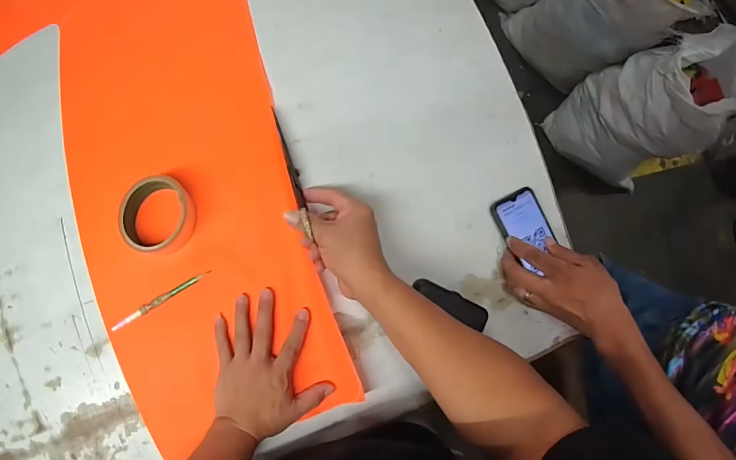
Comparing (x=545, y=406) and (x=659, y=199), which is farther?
(x=659, y=199)

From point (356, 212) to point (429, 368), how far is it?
0.585 ft

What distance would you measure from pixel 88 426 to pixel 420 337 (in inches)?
17.22

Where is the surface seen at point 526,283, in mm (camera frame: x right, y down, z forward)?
(184, 60, 462)

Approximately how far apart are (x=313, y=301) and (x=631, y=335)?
0.37 metres

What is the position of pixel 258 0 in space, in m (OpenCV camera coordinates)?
(-0.162, -0.332, 0.523)

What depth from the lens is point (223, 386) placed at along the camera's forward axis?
0.44m

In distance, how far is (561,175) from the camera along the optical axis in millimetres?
1479

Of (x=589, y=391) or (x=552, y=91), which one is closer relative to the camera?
(x=589, y=391)

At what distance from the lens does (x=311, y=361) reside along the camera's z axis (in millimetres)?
480

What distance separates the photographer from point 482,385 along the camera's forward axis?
33.4 centimetres

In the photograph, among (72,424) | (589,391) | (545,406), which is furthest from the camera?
(589,391)

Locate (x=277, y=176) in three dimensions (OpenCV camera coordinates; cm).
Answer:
(-10.9, -6.5, 49.6)

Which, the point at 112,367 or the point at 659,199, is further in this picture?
the point at 659,199

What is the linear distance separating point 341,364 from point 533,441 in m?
0.24

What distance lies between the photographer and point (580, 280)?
41.9 centimetres

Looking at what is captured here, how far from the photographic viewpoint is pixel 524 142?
55.4 cm

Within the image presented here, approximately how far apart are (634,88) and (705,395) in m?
0.96

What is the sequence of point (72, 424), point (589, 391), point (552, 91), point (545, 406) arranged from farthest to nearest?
point (552, 91) > point (589, 391) > point (72, 424) > point (545, 406)

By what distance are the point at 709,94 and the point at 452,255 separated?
1116 millimetres

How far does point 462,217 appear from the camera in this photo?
0.53 metres

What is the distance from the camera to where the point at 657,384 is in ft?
1.13

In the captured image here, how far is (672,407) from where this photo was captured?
322mm
